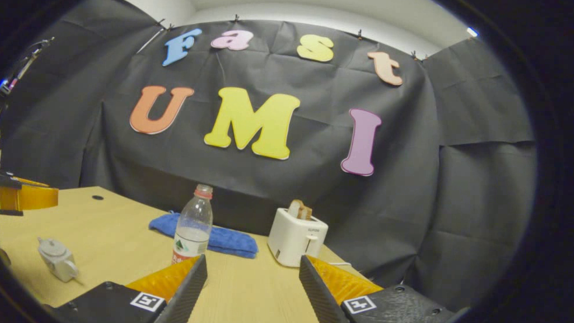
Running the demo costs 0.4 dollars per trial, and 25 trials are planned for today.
**Question:** Who is nearer to the camera, point 392,173 or the toaster @ 296,236?
**Answer:** The toaster @ 296,236.

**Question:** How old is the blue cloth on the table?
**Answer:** I can't tell its age from the photo.

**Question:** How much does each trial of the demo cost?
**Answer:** Each trial costs 0.4 dollars.

**Question:** Distance of the toaster @ 296,236 relative to the blue towel @ 226,239? Give it in mm.
**Answer:** 224 mm.

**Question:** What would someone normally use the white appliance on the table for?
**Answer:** Toasting bread

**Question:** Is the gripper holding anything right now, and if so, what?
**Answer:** Nothing, its fingers are empty

**Question:** Can you tell how far point 193,138 is from the camera? Give it in mm.
**Answer:** 722 mm.

